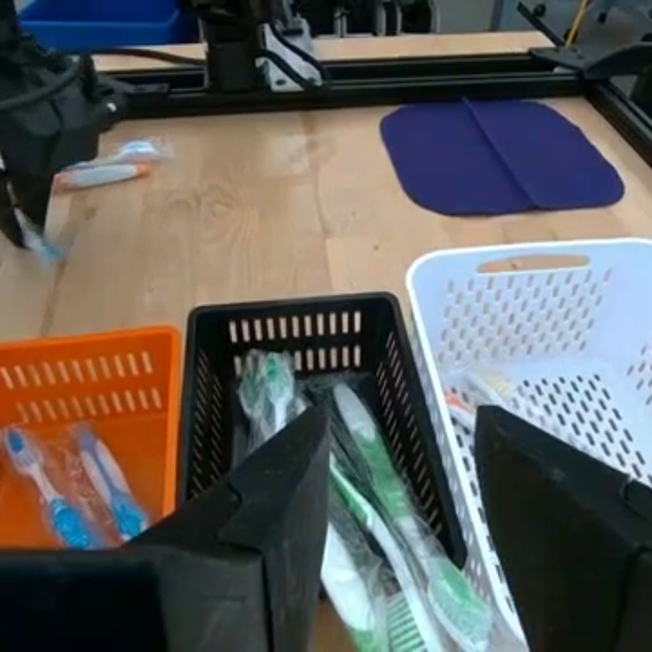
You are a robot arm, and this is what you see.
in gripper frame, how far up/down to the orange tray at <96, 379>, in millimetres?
Shift 76 mm down.
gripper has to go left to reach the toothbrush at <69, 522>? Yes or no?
Yes.
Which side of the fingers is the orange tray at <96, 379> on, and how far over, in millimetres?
It's 139 mm to the left.
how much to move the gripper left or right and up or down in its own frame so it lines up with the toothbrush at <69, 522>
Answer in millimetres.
The gripper should go 128 mm to the left and 110 mm down.
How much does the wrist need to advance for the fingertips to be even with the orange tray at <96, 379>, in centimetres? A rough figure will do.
About 18 cm.
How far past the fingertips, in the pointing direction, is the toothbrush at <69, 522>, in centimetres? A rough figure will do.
That'd be 11 cm.
